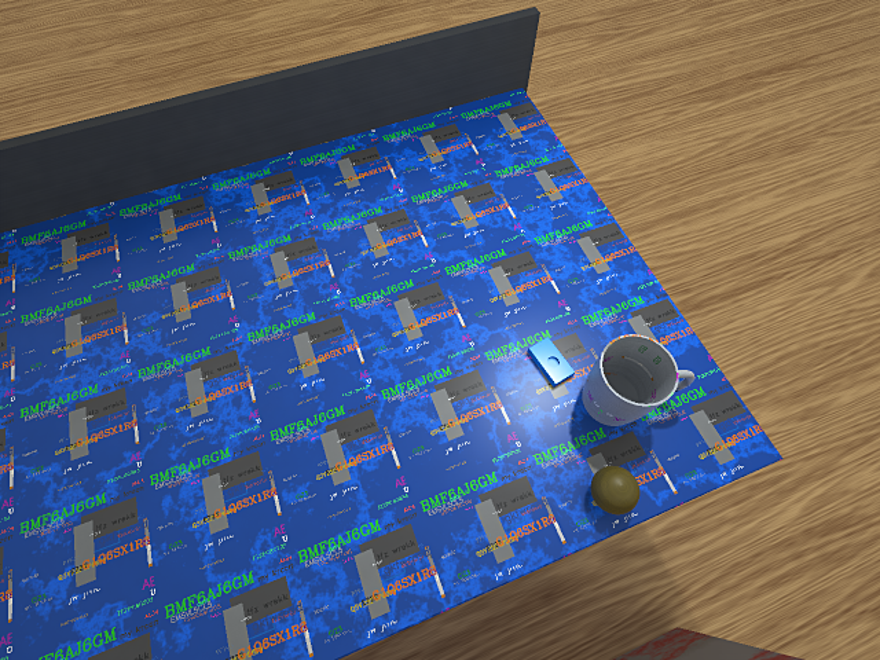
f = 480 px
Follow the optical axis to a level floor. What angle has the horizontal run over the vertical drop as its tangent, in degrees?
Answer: 26
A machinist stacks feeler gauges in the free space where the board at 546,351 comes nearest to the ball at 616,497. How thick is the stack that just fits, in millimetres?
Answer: 124
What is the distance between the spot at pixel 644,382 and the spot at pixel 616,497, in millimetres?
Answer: 165
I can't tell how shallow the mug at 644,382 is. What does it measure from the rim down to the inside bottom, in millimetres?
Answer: 107
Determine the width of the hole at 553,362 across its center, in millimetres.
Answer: 17
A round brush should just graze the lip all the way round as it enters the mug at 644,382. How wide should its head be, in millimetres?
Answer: 86
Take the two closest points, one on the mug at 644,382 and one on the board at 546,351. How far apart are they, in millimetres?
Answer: 17
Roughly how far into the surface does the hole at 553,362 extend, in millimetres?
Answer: 6
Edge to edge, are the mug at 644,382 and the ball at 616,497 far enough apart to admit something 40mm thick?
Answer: Yes
